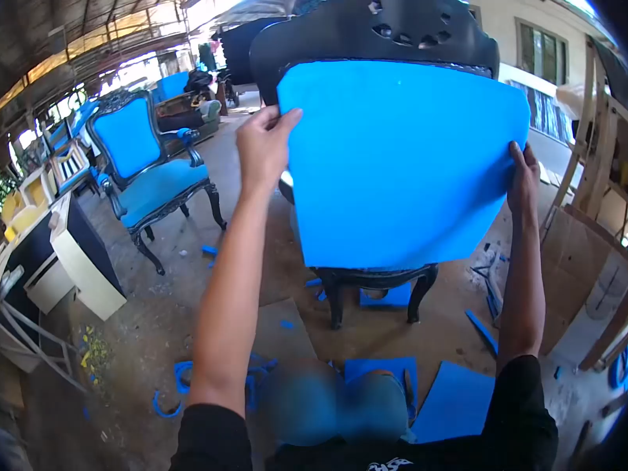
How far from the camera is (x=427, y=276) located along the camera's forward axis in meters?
0.73

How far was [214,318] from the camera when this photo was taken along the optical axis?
256 mm

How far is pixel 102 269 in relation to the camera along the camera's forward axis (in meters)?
1.19

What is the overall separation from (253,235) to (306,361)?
2.509ft

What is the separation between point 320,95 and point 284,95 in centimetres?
4.9

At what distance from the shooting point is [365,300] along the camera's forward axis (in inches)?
41.36

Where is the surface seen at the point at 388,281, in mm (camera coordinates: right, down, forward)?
(234, 144, 724)

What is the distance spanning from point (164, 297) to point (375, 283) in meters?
1.13

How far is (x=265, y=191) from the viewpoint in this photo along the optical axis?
10.96 inches

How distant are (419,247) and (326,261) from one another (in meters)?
0.20

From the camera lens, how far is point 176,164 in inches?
54.39

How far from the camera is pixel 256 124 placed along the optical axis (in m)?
0.28

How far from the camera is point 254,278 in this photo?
11.41 inches

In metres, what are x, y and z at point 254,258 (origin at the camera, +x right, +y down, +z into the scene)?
(-0.072, 0.028, 0.286)

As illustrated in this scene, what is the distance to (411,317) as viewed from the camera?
0.92m

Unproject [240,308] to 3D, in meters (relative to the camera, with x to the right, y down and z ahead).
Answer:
(-0.087, 0.089, 0.274)
